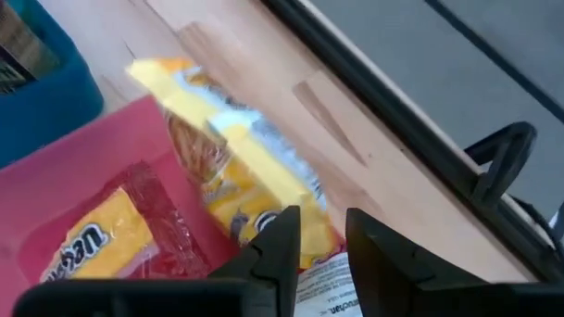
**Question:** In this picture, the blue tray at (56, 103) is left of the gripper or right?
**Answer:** Left.

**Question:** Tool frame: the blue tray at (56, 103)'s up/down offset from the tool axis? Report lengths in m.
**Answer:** Up: 0.025 meters.

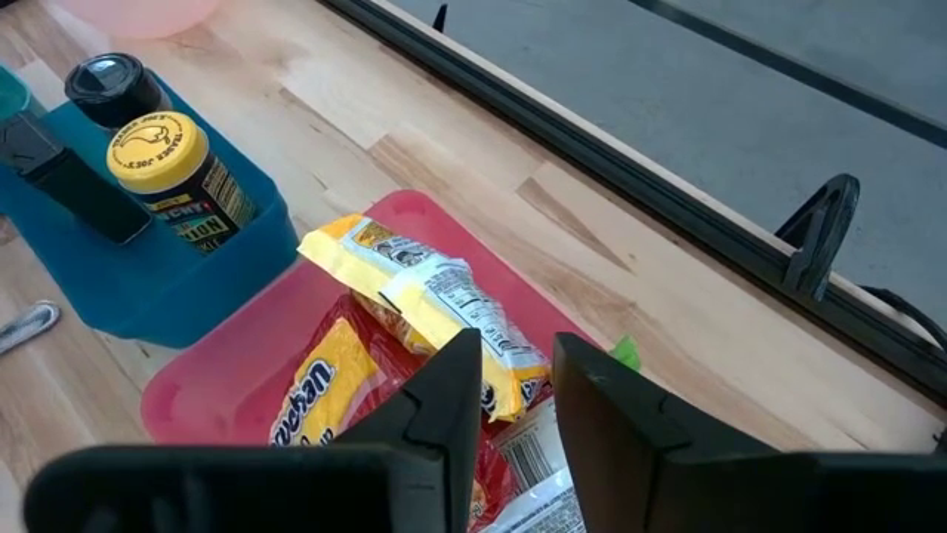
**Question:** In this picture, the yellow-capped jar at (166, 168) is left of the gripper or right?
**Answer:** Left.

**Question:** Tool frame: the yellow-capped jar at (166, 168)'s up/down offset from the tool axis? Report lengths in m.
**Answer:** Up: 0.018 meters.

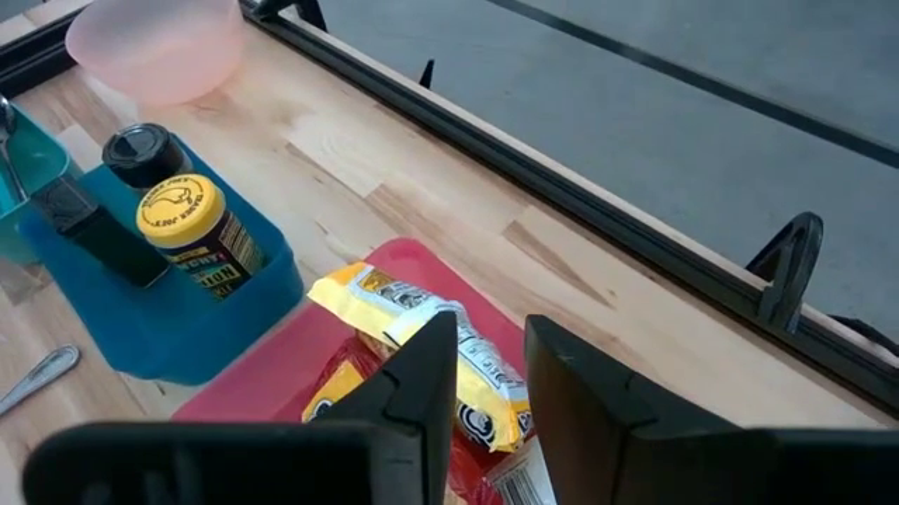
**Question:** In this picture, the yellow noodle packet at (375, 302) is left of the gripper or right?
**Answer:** Left.

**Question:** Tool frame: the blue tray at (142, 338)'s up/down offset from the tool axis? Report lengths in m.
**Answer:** Down: 0.125 meters.

